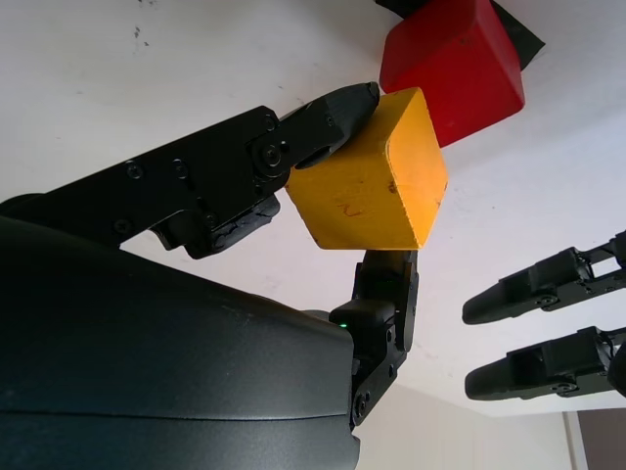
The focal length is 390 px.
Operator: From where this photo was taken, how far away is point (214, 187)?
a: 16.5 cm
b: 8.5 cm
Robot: b
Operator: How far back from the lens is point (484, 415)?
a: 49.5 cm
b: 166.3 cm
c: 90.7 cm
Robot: c
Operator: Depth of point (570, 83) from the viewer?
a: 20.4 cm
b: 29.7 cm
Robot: a
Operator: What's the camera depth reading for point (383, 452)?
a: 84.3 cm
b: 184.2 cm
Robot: a
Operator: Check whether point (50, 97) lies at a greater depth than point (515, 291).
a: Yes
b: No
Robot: a
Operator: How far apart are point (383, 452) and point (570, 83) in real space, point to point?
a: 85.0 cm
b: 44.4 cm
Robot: a
